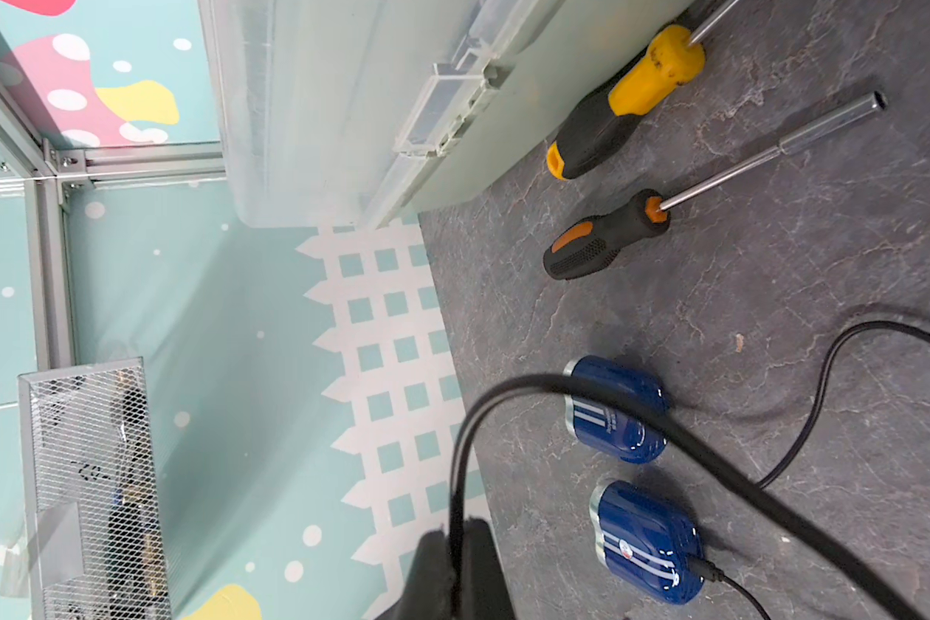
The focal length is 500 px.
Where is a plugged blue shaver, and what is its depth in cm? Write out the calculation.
Position in the image: (647, 536)
Edge pixels: (625, 580), (668, 503)
Apparent span = sqrt((668 - 625)^2 + (580 - 503)^2) = 88 px
Physical span ≈ 5.5 cm
Distance from the camera = focal length * physical span / apparent span = 500 * 5.5 / 88 = 31.2 cm
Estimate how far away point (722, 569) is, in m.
0.28
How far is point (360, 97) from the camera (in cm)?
24.5
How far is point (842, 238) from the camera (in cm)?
19.9
